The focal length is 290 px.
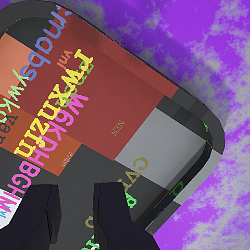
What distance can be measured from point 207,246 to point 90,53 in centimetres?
16.4

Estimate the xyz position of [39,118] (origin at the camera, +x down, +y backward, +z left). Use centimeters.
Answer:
(-0.4, -16.0, 4.8)

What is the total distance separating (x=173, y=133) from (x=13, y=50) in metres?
0.098

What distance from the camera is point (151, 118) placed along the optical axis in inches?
6.52

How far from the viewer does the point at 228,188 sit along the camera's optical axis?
0.195 meters

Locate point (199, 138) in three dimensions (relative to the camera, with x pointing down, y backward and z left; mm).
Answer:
(8, -174, -45)

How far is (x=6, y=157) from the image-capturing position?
16.8 cm

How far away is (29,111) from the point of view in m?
0.157

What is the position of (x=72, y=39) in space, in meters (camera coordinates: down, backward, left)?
(-0.043, -0.144, 0.026)

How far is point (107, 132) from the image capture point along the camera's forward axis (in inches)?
6.57

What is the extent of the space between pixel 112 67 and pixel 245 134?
9.2cm

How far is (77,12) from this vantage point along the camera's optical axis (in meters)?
0.142

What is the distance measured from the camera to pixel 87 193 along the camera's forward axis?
0.184 meters

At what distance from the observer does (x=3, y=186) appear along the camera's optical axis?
176 millimetres

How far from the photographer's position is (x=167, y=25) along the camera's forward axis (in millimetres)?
148
